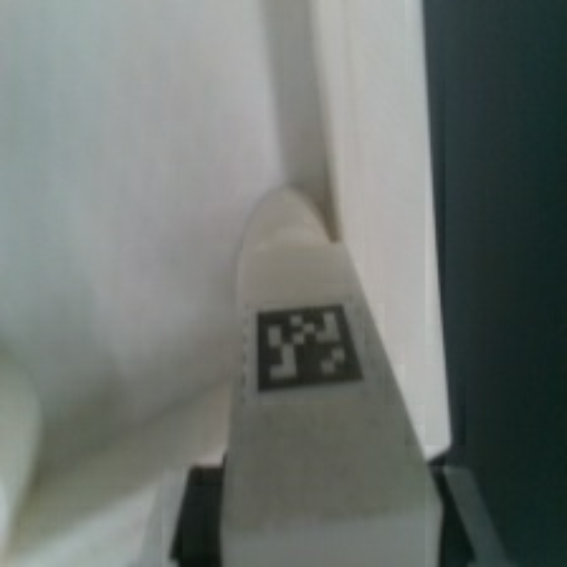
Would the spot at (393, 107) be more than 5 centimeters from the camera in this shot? yes
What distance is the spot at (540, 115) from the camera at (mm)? ~146 millimeters
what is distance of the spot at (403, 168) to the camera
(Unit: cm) ~11.8 centimeters
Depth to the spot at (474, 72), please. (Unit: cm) ~14.1 centimeters
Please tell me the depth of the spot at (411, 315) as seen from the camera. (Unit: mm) ~129 millimeters
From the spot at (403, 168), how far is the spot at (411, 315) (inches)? ~1.1 inches
